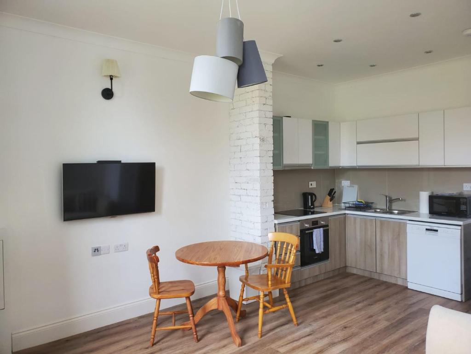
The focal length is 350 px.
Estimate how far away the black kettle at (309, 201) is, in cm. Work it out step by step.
Edge pixels: (309, 191), (309, 210)
Real size ≈ 27.9 cm
Size in pixels = 210 − 191 = 19 px
Depth = focal length × real size ÷ size in pixels = 350 × 27.9 ÷ 19 = 513.9 cm
